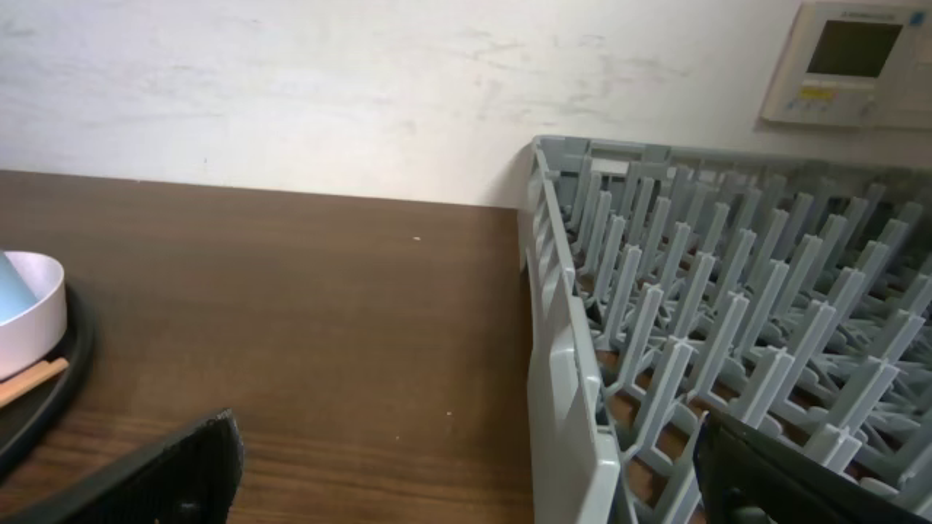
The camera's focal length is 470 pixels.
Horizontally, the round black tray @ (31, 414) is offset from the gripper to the left.
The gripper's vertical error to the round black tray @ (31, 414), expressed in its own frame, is 5.4 inches down.
